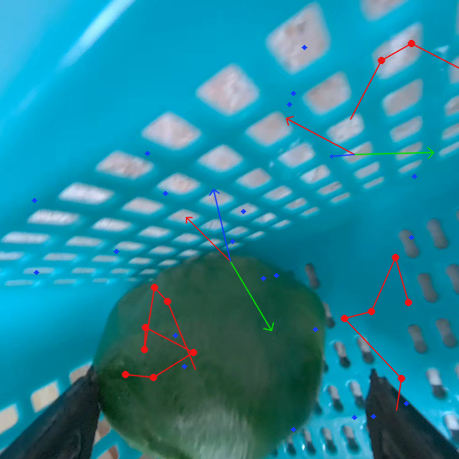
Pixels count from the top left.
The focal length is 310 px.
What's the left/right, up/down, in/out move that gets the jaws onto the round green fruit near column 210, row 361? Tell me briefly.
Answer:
Head 0.3 inches to the left, 0.4 inches up and 0.0 inches back.
